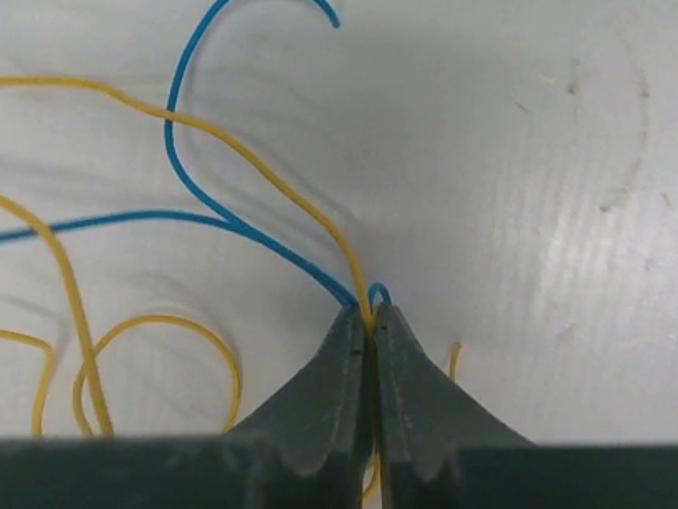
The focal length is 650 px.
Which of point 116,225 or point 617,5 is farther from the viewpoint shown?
point 116,225

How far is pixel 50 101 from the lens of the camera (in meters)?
0.166

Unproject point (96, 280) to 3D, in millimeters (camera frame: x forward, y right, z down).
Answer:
(169, -62, 7)

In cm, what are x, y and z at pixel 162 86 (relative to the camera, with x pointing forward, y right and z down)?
(16.2, -4.4, -4.2)

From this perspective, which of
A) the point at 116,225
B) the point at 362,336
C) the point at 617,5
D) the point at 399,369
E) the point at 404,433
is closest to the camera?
the point at 404,433

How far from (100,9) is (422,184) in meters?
0.091

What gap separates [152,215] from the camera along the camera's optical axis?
16.6cm

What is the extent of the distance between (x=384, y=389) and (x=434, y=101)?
3.28 inches

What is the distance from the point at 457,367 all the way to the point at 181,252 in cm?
7.5

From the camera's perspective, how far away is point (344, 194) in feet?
0.522

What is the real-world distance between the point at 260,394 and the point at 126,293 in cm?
4.3

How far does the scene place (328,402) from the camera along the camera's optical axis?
0.297ft

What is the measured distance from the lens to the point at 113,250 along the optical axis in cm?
16.8

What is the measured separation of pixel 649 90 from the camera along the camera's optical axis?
148 millimetres

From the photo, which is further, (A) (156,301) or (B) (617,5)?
(A) (156,301)

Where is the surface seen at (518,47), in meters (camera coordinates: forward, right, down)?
(0.151, 0.043, -0.050)

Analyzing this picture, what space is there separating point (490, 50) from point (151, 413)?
0.125 m

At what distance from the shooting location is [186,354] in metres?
0.168

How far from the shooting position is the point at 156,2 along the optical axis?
16.0 cm

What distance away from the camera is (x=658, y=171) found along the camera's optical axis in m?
0.149

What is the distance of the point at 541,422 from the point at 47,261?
5.20 inches

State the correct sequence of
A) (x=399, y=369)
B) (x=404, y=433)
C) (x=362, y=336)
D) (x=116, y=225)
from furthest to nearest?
(x=116, y=225), (x=362, y=336), (x=399, y=369), (x=404, y=433)
